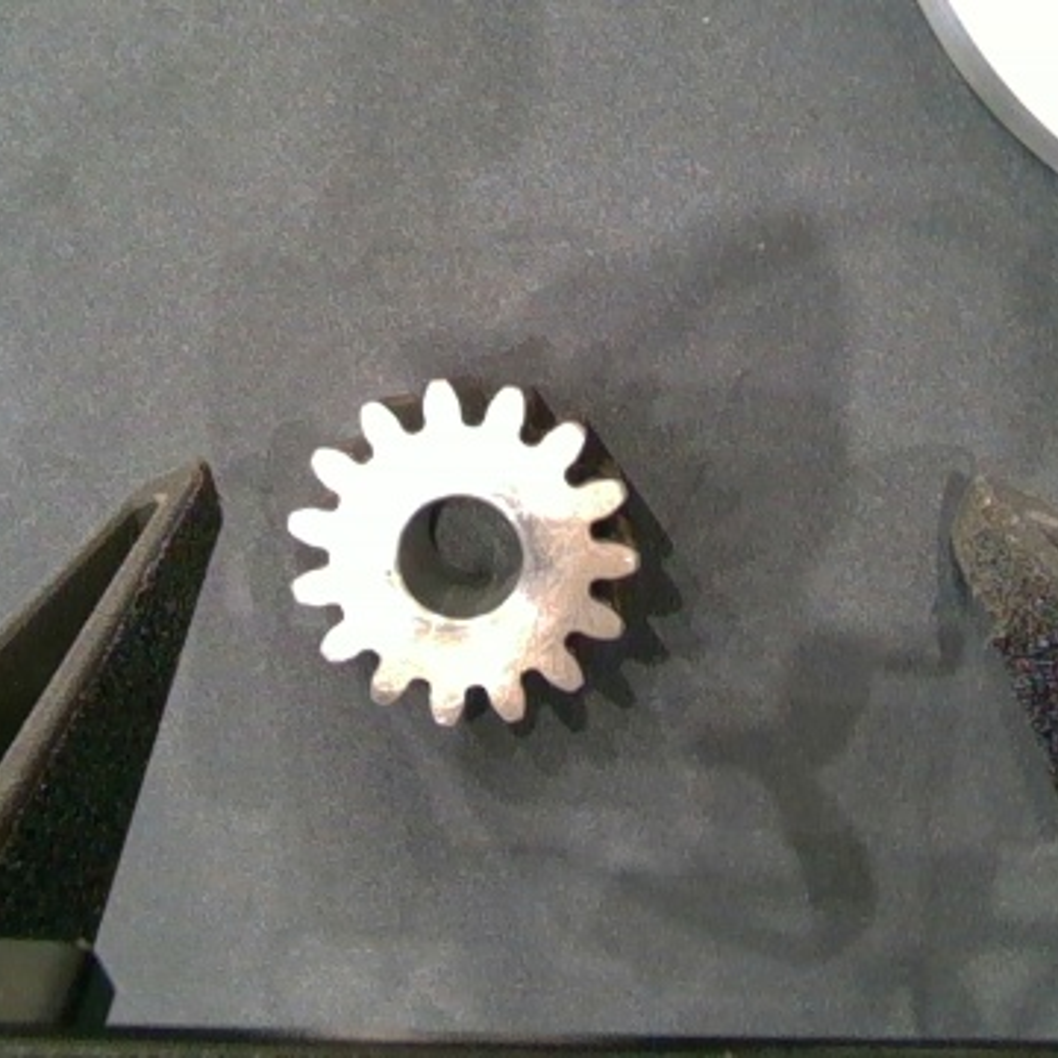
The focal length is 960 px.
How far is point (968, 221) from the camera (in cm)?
12.7
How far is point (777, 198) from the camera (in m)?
0.128
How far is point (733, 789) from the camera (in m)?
0.142
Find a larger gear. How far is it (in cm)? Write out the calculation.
Position in the image: (433, 468)
Edge pixels: (455, 394), (469, 687)
Size in the image = sqrt((469 - 455)^2 + (687 - 394)^2) = 293 px
Physical size ≈ 3.5 cm
Depth = focal length * physical size / size in the image = 960 * 3.5 / 293 = 11.5 cm
